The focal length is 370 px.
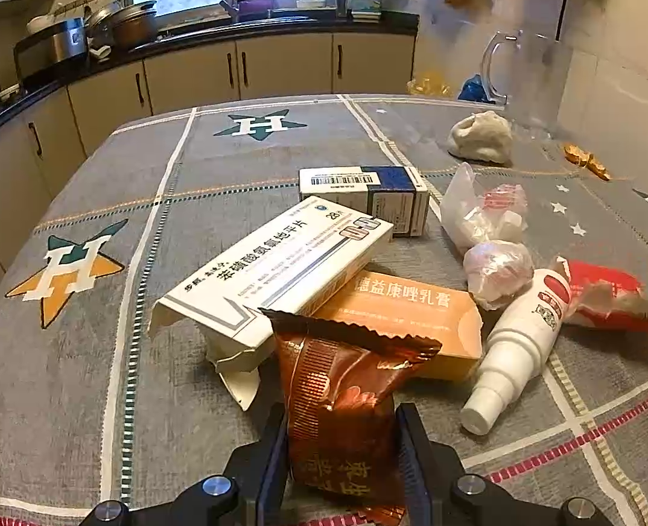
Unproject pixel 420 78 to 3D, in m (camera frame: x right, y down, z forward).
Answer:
(0.255, -0.519, 0.912)

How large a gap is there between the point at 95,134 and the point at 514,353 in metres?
1.680

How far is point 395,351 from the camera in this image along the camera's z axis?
0.094m

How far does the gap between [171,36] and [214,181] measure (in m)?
1.735

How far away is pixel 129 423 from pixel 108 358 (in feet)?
0.137

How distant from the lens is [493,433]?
130 millimetres

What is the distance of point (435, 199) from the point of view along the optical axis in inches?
10.84

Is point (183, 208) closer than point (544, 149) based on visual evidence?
Yes

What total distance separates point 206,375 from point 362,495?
0.087 metres

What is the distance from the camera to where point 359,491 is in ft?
0.333

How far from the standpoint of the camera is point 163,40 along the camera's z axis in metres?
1.240

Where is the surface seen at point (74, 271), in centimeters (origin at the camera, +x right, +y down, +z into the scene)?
(-17.1, -0.1, 21.3)

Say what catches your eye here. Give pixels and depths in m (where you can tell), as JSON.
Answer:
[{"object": "glass pitcher", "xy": [521, 73]}, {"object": "blue-and-white box", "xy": [365, 196], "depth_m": 0.213}, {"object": "long white medicine box", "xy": [274, 272], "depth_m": 0.148}, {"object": "brown foil snack wrapper", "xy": [342, 400], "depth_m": 0.090}, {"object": "white bottle", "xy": [516, 344], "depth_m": 0.138}, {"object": "crumpled grey wad", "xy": [481, 136], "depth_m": 0.317}]

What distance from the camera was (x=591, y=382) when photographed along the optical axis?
0.146 metres

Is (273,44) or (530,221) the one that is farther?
(273,44)

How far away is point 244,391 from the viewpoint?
0.125 m

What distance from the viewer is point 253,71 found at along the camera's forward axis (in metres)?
1.299

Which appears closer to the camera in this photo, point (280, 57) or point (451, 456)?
point (451, 456)
